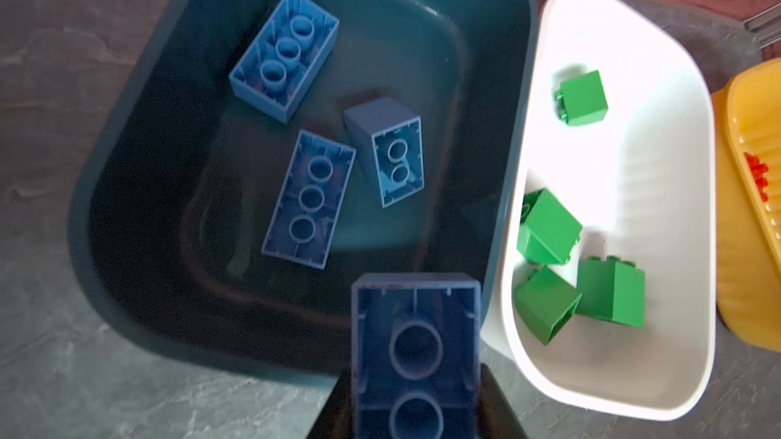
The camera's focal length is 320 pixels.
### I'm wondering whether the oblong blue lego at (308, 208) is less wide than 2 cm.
nope

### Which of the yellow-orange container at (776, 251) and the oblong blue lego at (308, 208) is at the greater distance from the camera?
the yellow-orange container

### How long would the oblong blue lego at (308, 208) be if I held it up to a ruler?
6.4 cm

